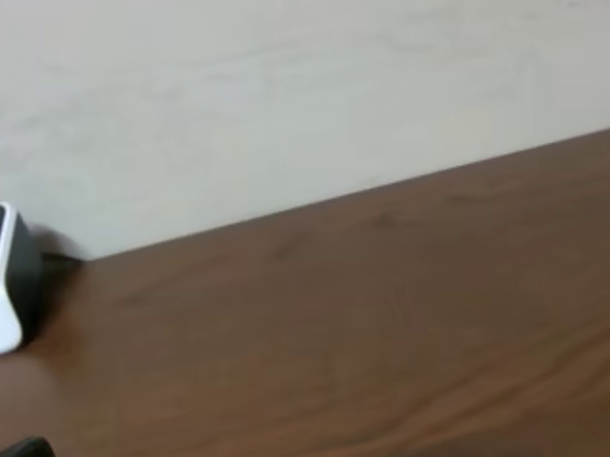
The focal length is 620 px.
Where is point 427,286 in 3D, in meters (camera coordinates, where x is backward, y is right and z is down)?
(-0.434, 0.088, 0.042)

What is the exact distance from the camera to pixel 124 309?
0.52 m

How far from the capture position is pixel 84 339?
0.49m

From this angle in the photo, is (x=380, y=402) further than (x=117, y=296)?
No

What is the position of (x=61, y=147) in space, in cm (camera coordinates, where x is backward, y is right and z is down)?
(-57.0, -21.1, -7.0)

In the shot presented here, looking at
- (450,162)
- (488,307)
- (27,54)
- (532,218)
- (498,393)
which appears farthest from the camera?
(450,162)

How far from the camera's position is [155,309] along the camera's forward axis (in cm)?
50.5

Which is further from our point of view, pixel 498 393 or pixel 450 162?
pixel 450 162

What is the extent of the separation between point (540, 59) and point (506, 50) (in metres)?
0.04

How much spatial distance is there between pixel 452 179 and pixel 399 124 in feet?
0.24

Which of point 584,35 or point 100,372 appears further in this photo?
point 584,35

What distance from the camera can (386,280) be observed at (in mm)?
455

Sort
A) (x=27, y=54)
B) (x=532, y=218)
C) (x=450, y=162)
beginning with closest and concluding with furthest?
(x=532, y=218) → (x=27, y=54) → (x=450, y=162)

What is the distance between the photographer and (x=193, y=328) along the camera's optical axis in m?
0.46

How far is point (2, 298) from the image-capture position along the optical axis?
481mm

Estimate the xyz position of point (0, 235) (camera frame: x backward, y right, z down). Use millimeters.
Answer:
(-522, -243, 6)

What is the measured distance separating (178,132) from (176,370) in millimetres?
235

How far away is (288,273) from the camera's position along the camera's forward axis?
50.0 centimetres

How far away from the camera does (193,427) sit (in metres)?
0.37

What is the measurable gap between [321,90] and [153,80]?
0.14 m

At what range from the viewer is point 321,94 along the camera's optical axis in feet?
1.85

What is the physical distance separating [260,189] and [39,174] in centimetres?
19.6

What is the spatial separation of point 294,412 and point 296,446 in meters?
0.03
